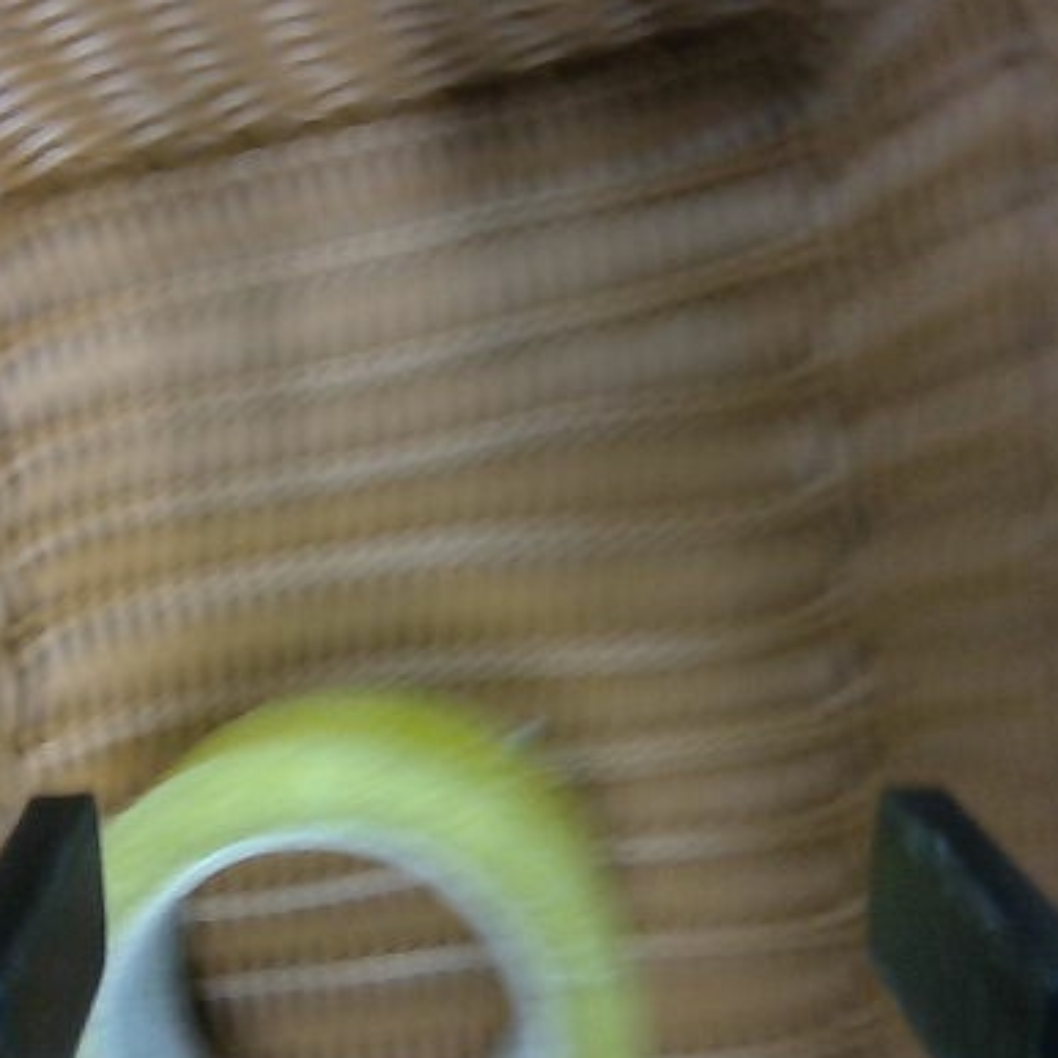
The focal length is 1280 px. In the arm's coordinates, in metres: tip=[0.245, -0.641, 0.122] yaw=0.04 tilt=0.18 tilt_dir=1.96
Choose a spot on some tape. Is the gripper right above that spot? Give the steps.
Tape: pixel (404, 779)
Where the gripper would land: (493, 684)
Offset right in the picture ≈ -0.015 m
Offset up in the picture ≈ -0.009 m
Picture right, in the arm's axes = (cos(yaw), sin(yaw)) = (cos(0.04), sin(0.04)) = (0.999, 0.040)
Picture up, in the arm's axes = (-sin(yaw), cos(yaw)) = (-0.040, 0.999)
Move = offset right × picture right + offset up × picture up = -0.015 × (0.999, 0.040) + (-0.009) × (-0.040, 0.999) = (-0.015, -0.010) m
Target = tip + move = (0.245, -0.641) + (-0.015, -0.010) = (0.230, -0.651) m
Distance to move = √((-0.015)² + (-0.010)²) = 0.018 m
Lined up (within 0.02 m)? 0.018 < 0.02, so yes
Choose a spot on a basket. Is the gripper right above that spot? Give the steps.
Basket: pixel (574, 297)
Where the gripper would land: (493, 684)
Offset right in the picture ≈ 0.017 m
Offset up in the picture ≈ 0.078 m
Picture right, in the arm's axes = (cos(yaw), sin(yaw)) = (cos(0.04), sin(0.04)) = (0.999, 0.040)
Picture up, in the arm's axes = (-sin(yaw), cos(yaw)) = (-0.040, 0.999)
Move = offset right × picture right + offset up × picture up = 0.017 × (0.999, 0.040) + 0.078 × (-0.040, 0.999) = (0.014, 0.079) m
Target = tip + move = (0.245, -0.641) + (0.014, 0.079) = (0.259, -0.562) m
Distance to move = √(0.014² + 0.079²) = 0.080 m
Lined up (within 0.02 m)? 0.080 ≥ 0.02, so no
